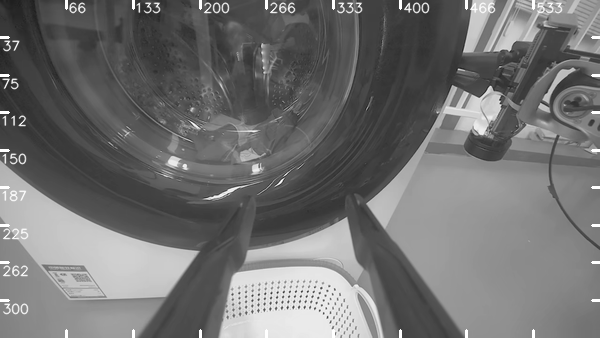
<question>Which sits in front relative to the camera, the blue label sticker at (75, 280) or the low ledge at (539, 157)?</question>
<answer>the blue label sticker</answer>
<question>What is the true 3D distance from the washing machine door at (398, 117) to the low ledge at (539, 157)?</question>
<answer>181.7 centimeters</answer>
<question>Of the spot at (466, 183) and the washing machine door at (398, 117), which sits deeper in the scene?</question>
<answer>the spot at (466, 183)</answer>
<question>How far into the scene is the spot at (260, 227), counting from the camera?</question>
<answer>32.2 centimeters</answer>
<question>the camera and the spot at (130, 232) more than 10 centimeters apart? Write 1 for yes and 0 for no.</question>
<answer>1</answer>
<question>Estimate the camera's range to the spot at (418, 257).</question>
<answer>68.0 centimeters</answer>
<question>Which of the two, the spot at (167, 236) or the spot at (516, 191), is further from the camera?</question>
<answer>the spot at (516, 191)</answer>
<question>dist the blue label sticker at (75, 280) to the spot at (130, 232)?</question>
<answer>23.5 centimeters</answer>
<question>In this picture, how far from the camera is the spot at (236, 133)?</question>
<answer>35.7 centimeters</answer>
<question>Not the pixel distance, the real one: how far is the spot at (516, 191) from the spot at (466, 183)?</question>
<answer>26.4 centimeters</answer>
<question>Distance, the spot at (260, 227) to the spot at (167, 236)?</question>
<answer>12.7 centimeters</answer>
